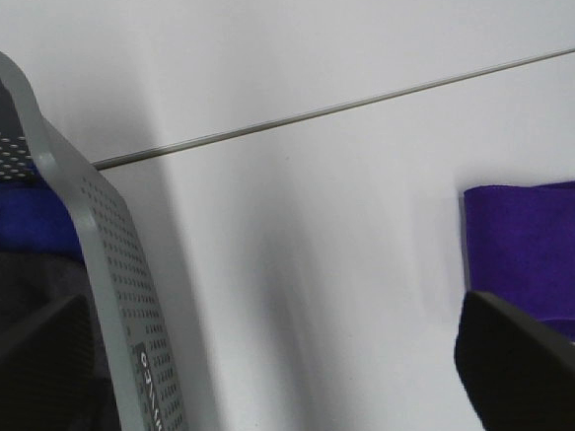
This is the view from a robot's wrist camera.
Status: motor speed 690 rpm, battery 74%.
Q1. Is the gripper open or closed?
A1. The gripper is open, with its two dark fingers wide apart.

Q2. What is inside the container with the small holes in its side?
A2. Dark and blue items that look like fabric are inside it.

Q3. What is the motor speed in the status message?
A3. 690 rpm

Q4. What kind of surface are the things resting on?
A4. They are on a smooth white surface with a thin dark seam running across it.

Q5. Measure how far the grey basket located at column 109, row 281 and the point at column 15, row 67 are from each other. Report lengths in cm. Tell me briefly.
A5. approx 9.2 cm

